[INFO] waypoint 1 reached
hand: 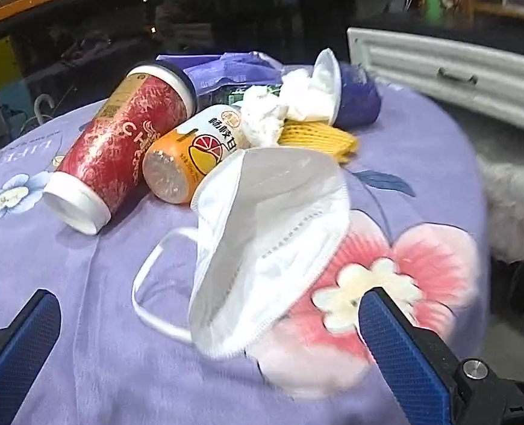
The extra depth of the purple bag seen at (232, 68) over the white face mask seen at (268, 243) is 143 mm.
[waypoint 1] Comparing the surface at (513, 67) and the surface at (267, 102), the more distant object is the surface at (513, 67).
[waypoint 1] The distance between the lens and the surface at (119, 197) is 297 mm.
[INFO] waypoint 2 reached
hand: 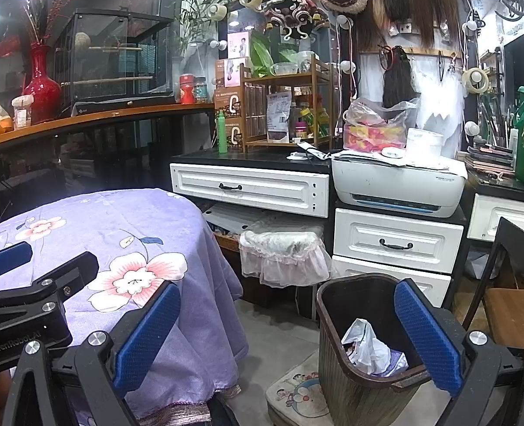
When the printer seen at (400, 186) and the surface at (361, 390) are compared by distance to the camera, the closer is the surface at (361, 390).
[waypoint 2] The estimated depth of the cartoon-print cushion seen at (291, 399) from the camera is 572 mm.
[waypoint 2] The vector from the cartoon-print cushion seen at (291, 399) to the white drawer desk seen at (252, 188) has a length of 725 mm.
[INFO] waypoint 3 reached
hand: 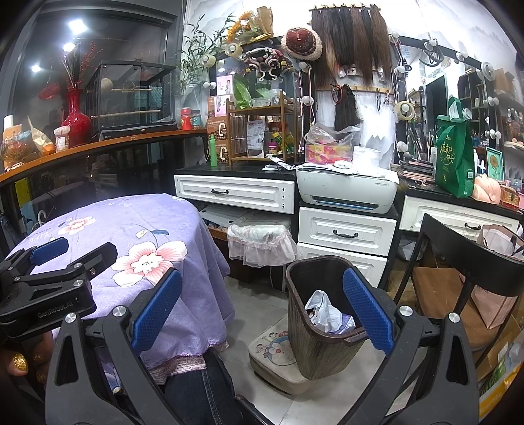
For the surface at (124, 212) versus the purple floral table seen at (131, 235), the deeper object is the surface at (124, 212).
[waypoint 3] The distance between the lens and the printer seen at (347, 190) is 702 mm.
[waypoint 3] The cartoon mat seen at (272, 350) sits 574 mm from the camera.
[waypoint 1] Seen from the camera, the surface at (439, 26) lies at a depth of 734 mm.
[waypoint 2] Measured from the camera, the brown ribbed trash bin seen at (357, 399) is 359 mm away.
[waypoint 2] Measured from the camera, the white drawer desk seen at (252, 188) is 995 mm away.
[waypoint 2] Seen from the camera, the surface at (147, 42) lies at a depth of 1366 mm.
